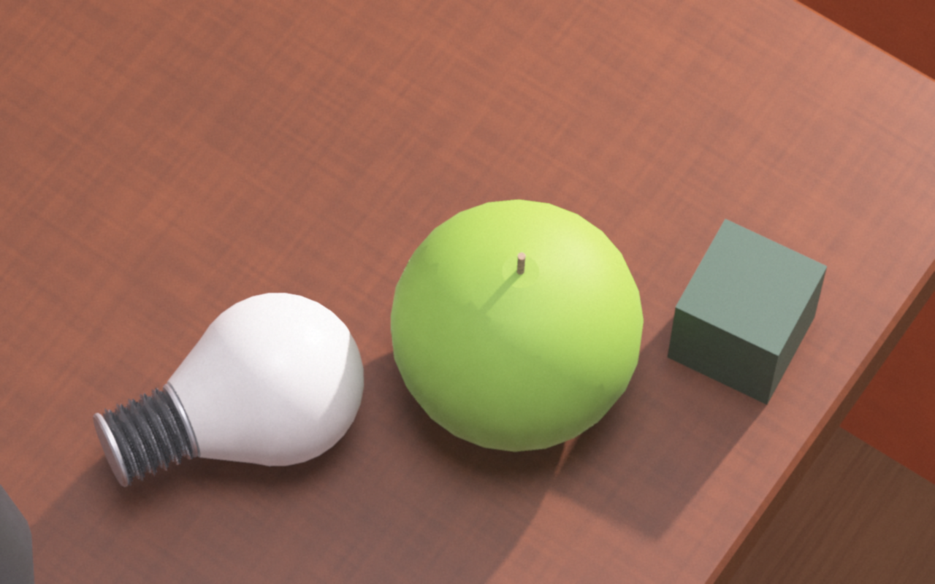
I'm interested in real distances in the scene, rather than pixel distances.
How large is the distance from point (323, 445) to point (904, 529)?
0.95 meters

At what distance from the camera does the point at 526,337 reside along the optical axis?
41.59 inches

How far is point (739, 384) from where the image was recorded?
1.12 m

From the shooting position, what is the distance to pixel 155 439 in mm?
1076

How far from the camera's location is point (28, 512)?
1.10m

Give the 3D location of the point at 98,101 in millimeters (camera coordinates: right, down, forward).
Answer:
(-126, -65, 1172)

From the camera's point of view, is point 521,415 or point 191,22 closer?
point 521,415

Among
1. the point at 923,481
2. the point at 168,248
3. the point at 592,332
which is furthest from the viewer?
the point at 923,481

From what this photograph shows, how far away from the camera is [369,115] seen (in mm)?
1171

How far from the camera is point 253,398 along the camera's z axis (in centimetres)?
106.8

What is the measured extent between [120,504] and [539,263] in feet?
0.52

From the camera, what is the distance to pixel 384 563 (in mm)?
1096

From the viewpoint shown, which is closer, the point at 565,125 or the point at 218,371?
the point at 218,371

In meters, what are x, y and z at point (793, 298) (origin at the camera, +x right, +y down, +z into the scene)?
(0.104, 0.002, 1.101)

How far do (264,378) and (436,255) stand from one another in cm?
6.6

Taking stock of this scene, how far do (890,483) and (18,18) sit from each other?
3.034ft

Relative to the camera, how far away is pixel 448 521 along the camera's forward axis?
110.3 cm
